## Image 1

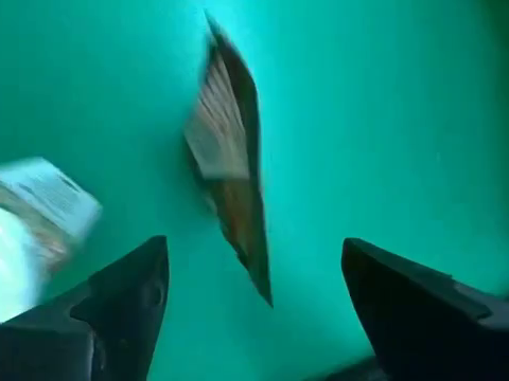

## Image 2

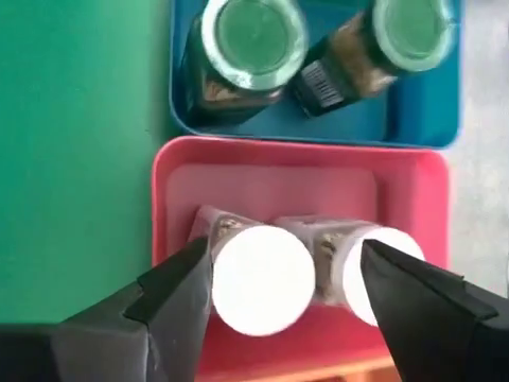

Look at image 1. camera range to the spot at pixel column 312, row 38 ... 21.7 centimetres
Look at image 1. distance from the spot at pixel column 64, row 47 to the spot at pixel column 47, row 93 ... 2.7 centimetres
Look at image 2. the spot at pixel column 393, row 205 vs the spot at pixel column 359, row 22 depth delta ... 9.1 centimetres
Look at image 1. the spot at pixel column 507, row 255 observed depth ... 28.0 centimetres
